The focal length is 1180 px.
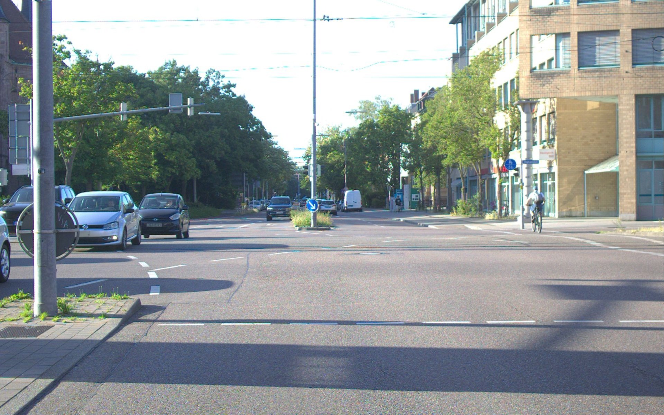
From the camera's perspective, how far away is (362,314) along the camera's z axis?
44.6 feet

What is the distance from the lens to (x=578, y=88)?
64.9 meters

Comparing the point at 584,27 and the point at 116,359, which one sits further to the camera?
the point at 584,27

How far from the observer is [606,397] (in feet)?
27.8

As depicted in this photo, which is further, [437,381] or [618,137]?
[618,137]

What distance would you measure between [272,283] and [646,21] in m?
50.4

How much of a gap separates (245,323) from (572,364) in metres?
4.07

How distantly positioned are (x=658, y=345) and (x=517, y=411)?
3.56 metres

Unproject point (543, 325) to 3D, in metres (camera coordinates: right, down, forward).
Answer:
(2.27, 1.29, 12.57)

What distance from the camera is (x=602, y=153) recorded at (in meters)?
75.4

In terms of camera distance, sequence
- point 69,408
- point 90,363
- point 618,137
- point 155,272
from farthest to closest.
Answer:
point 618,137, point 155,272, point 90,363, point 69,408

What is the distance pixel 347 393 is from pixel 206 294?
309 inches

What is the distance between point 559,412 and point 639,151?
5804 cm

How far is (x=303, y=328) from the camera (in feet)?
40.3

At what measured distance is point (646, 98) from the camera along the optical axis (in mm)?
64043

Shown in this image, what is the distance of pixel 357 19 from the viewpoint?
2880 cm

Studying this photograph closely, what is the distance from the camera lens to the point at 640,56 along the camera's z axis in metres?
63.7

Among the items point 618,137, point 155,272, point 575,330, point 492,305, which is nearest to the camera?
point 575,330

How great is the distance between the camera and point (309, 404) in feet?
26.8

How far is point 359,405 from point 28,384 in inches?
102

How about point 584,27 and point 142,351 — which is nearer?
point 142,351

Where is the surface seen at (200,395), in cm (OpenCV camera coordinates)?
(-94, 138, 858)

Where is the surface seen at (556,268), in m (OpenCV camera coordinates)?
(3.87, 1.11, 20.21)
